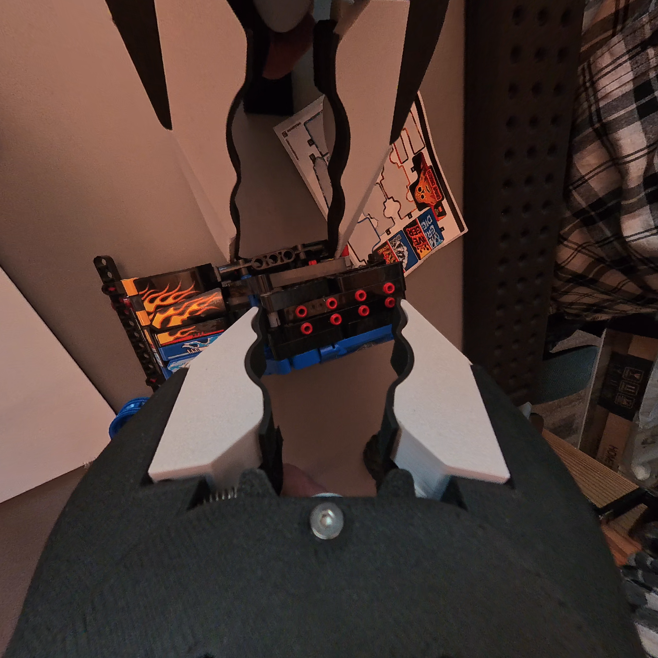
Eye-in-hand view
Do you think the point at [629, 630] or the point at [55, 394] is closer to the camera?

That's the point at [629, 630].

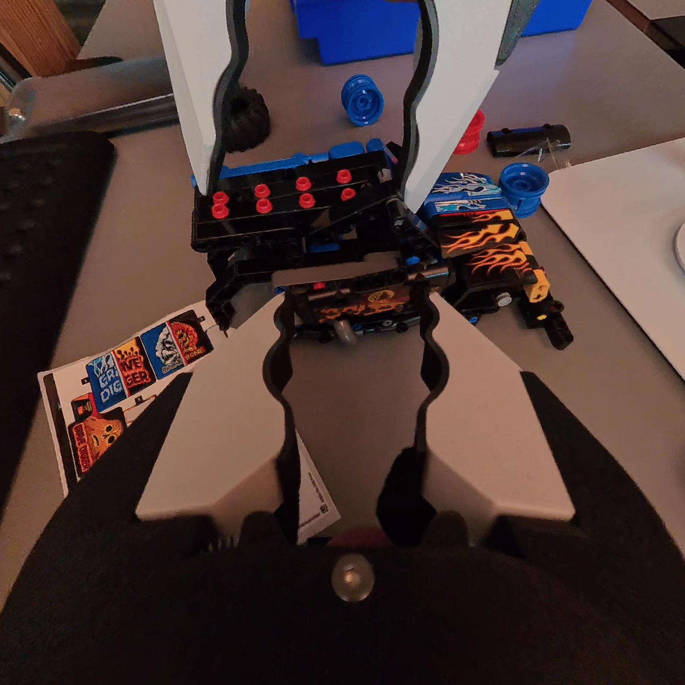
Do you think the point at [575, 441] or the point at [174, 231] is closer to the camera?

That's the point at [575, 441].

